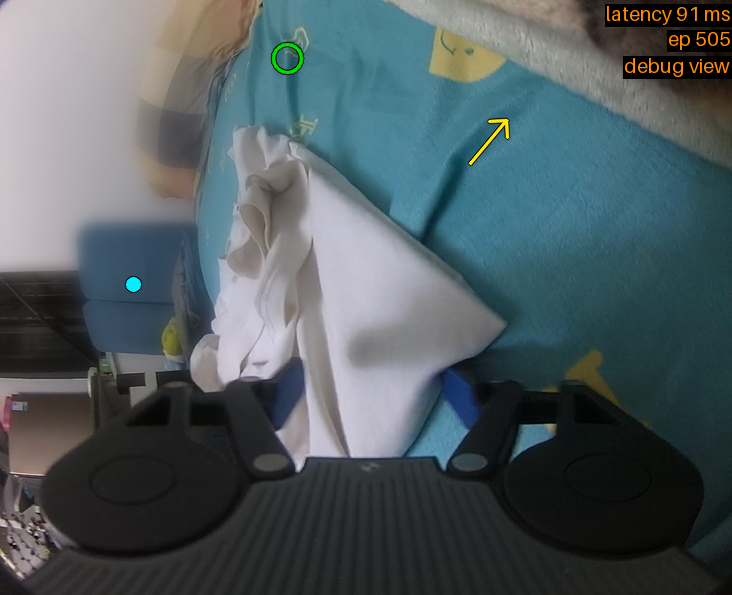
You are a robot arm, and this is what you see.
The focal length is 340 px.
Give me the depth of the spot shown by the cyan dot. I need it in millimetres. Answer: 1208 mm
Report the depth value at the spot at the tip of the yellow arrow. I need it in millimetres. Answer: 131 mm
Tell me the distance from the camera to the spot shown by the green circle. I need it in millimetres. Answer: 345 mm
